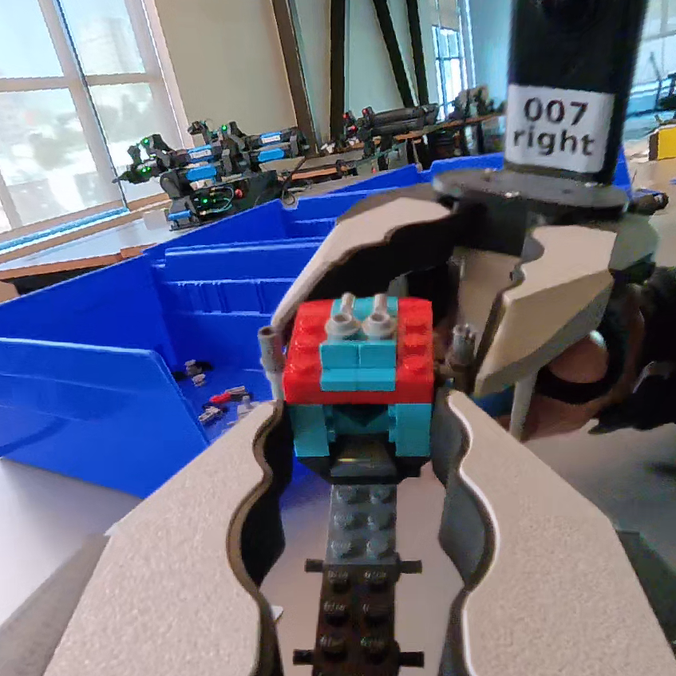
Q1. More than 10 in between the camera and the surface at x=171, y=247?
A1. Yes.

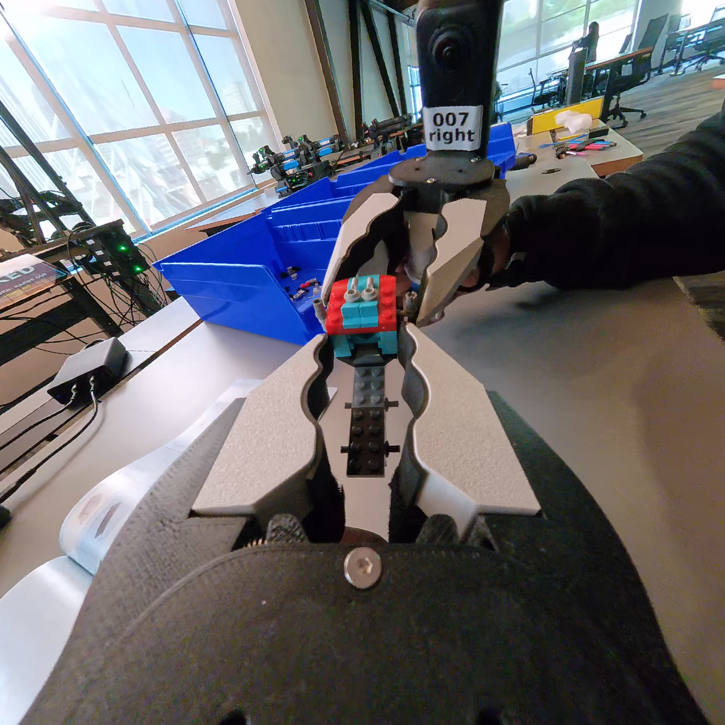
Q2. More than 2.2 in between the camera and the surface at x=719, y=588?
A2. Yes.

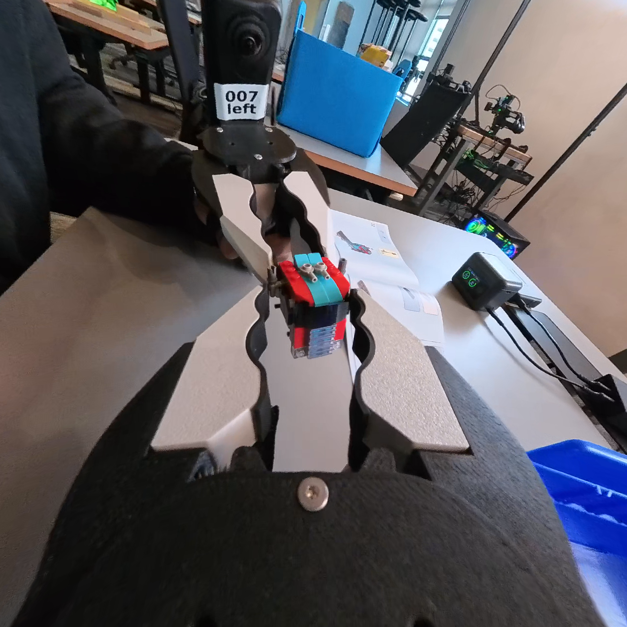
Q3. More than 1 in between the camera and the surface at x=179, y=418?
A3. Yes.

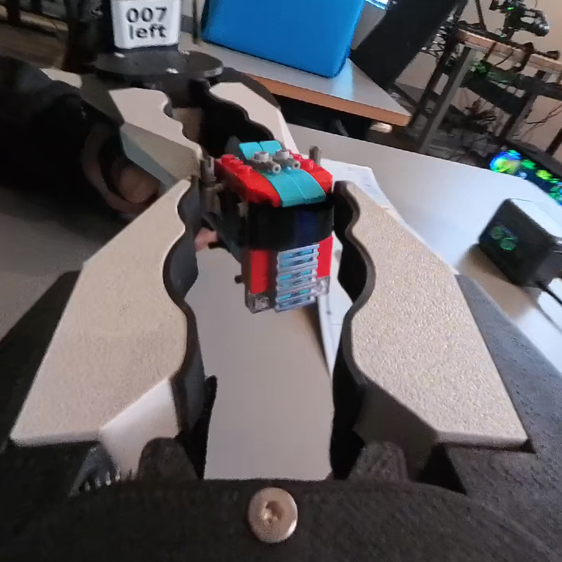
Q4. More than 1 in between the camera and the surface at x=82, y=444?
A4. Yes.

